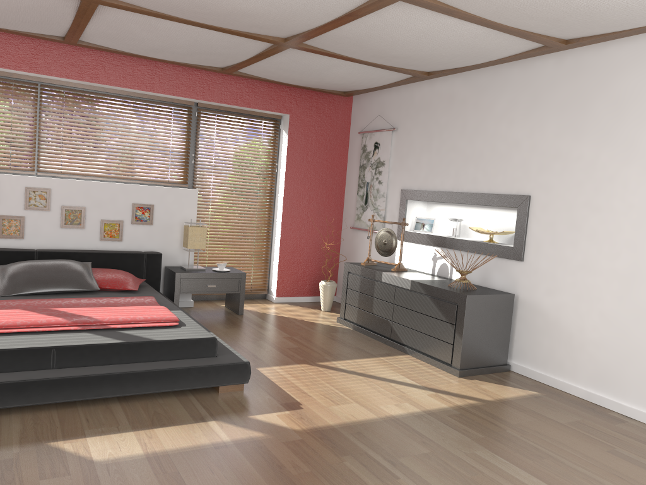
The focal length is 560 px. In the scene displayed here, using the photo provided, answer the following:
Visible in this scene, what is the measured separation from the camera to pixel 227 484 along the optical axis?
235 cm

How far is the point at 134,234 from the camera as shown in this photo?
5.39 m

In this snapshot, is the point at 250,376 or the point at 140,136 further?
the point at 140,136

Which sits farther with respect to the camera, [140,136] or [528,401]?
[140,136]

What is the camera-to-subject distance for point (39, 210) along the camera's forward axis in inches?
195

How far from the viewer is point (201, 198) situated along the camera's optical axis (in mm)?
5949

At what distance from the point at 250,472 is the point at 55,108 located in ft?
13.8

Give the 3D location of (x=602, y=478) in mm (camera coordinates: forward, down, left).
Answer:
(2683, 1130, -1342)

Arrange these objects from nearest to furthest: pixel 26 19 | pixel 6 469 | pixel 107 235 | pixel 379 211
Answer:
pixel 6 469 → pixel 26 19 → pixel 107 235 → pixel 379 211

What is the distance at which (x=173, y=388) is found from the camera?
3.22 metres

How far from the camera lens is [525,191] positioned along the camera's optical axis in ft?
14.2

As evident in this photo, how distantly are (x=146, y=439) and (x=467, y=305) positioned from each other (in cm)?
241

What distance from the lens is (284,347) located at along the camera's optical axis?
451 cm

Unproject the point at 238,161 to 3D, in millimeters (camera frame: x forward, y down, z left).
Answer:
(6110, -878, 927)

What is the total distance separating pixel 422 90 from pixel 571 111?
1.75 meters

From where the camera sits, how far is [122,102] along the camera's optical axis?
546cm

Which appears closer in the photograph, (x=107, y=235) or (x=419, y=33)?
(x=419, y=33)

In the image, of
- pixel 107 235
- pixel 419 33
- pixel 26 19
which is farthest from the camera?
pixel 107 235

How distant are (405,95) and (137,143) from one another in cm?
274

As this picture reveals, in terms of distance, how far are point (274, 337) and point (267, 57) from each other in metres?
2.38

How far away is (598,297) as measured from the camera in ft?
12.4

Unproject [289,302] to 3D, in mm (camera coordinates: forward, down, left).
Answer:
(6386, 688, 385)

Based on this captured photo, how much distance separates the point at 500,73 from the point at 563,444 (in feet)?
9.61
